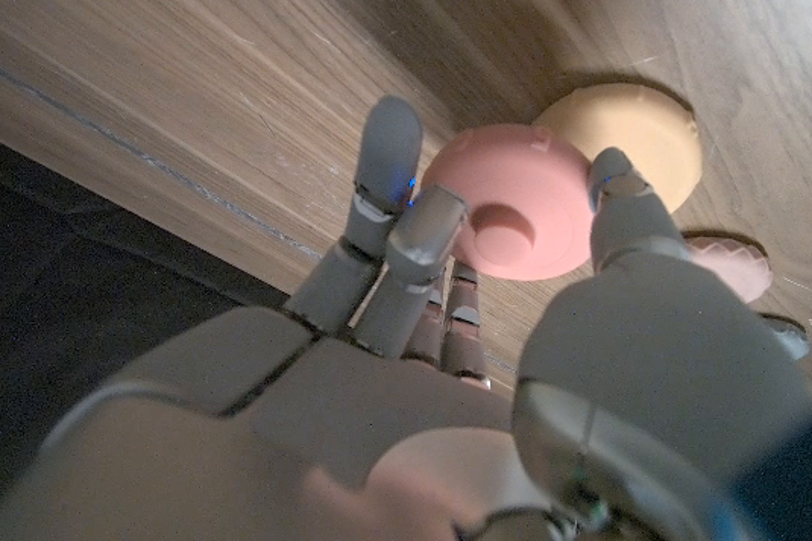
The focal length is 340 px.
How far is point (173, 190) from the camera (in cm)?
43.4
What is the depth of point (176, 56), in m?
0.239
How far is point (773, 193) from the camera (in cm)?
18.1
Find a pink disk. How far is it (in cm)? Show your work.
Pixel: (513, 219)
Endpoints: (506, 125), (506, 278)
Size in the image = 278 − 125 = 153 px
Actual size ≈ 5.8 cm
Distance = focal length × actual size ÷ size in the image = 340 × 5.8 ÷ 153 = 12.9 cm
